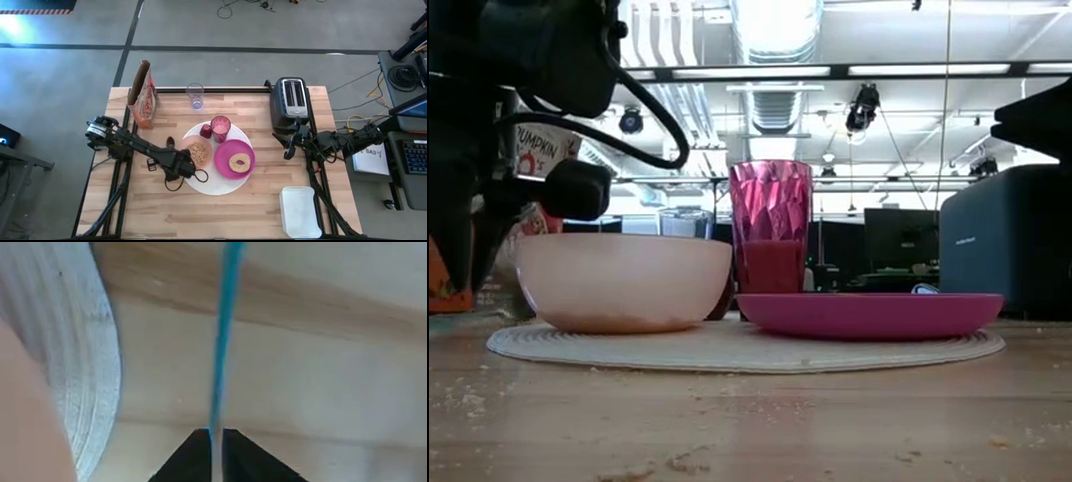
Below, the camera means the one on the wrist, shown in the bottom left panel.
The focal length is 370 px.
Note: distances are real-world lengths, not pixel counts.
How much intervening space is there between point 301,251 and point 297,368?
0.046 metres

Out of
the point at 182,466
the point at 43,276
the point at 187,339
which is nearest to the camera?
the point at 182,466

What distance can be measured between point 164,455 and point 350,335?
9.6 centimetres

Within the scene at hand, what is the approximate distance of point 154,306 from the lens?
0.118 meters

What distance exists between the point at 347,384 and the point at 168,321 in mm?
82

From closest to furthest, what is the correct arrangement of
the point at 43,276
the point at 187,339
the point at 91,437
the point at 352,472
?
the point at 43,276 < the point at 187,339 < the point at 91,437 < the point at 352,472

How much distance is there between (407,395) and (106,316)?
0.448 feet

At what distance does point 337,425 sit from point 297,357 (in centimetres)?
5.1

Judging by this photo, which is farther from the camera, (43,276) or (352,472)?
(352,472)

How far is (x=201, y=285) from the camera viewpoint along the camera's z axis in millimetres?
116

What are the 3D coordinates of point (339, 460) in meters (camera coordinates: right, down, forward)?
(0.065, 0.051, 0.193)

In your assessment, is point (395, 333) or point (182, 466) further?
point (395, 333)

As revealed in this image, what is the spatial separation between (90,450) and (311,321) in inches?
4.16

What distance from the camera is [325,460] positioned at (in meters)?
0.192

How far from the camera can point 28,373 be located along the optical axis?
11.6 cm

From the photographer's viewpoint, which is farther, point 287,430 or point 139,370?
point 287,430

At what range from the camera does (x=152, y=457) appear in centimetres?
16.8

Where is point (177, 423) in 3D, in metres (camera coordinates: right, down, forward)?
(-0.016, 0.027, 0.155)

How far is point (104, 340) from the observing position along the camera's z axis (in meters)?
0.120

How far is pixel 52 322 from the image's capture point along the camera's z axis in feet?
0.367

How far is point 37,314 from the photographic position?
0.358 feet

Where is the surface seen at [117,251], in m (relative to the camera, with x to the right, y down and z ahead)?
(-0.028, -0.032, 0.104)

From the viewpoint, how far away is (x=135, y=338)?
124 millimetres
